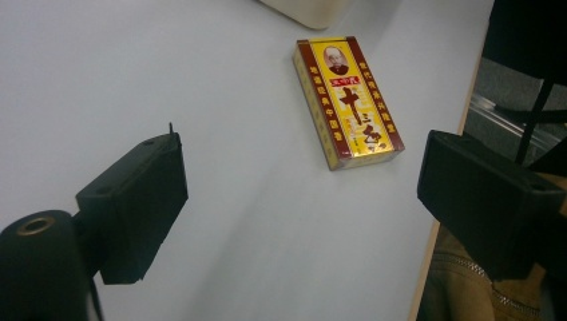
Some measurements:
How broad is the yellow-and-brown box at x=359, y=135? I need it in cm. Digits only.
6.1

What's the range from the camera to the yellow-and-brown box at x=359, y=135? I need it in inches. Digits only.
8.9

